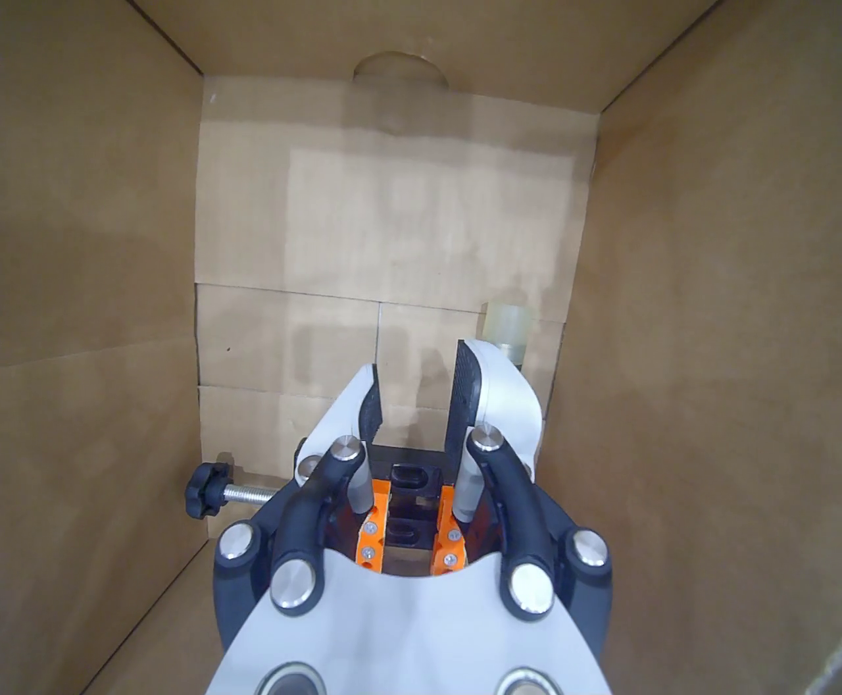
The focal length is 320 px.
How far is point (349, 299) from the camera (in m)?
0.186
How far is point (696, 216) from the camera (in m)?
0.109
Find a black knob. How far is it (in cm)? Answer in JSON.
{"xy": [206, 495], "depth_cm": 18.6}
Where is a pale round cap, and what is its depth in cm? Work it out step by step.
Pixel: (506, 324)
Opposite edges: (482, 328), (527, 338)
Size in the image = sqrt((527 - 482)**2 + (338 - 328)**2) = 46 px
Actual size ~ 2.8 cm
Depth = focal length * actual size / size in the image = 320 * 2.8 / 46 = 19.5 cm
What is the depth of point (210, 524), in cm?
21.4
